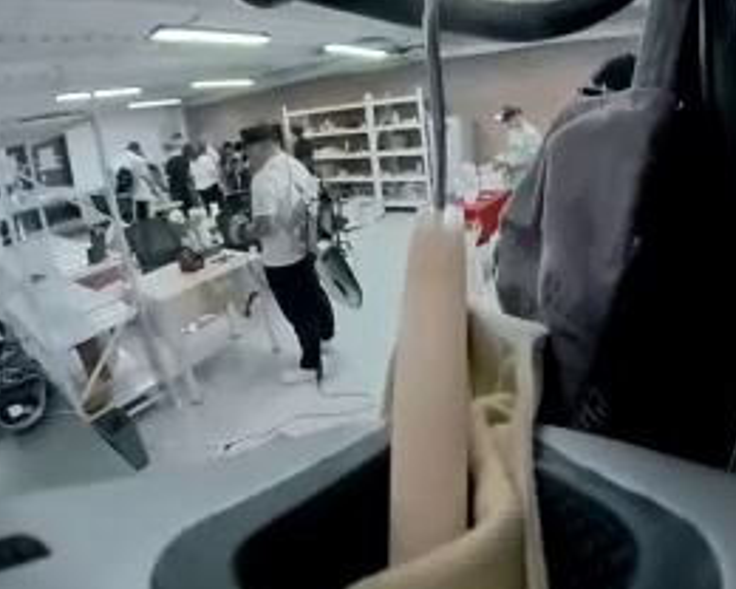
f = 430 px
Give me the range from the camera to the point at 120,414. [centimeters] The depth is 236.6 centimeters.
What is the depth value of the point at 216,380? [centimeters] 316.1 centimeters, roughly.
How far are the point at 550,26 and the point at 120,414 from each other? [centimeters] The distance is about 280.6 centimeters.
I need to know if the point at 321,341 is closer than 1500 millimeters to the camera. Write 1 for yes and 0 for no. 0
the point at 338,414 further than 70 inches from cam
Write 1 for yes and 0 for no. 1
